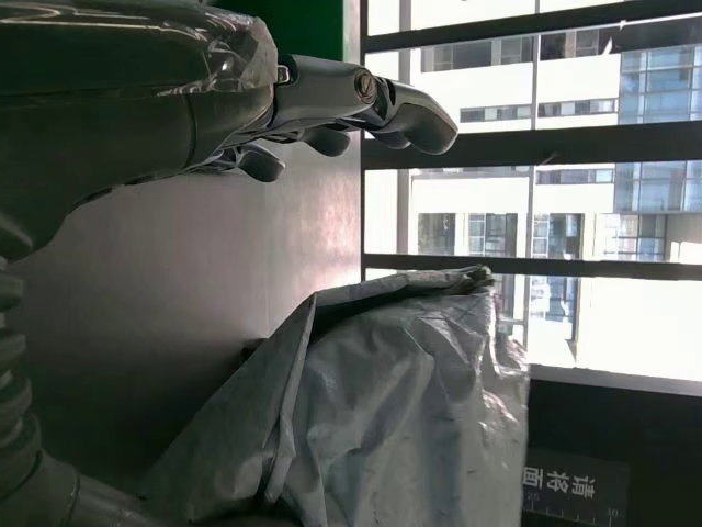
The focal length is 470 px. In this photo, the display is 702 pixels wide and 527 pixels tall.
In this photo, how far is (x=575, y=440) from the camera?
303 millimetres

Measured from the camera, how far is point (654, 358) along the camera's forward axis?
1928 millimetres

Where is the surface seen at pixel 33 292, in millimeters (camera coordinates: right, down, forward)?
(-144, 13, 208)

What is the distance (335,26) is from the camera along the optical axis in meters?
0.361

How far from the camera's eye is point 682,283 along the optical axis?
187.4cm

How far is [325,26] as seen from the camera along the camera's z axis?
1.189 ft

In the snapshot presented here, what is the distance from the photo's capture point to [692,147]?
1797 millimetres

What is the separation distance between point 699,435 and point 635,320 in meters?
1.931

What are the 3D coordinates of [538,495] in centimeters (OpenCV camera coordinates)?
(12.2, 15.2, 31.2)

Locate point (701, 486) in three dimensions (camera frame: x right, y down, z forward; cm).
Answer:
(20.5, 13.1, 28.1)

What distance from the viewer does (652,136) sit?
1843 mm

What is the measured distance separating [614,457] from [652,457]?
2.0 centimetres

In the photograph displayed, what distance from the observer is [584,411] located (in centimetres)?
30.1

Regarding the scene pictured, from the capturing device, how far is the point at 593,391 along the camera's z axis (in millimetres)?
298
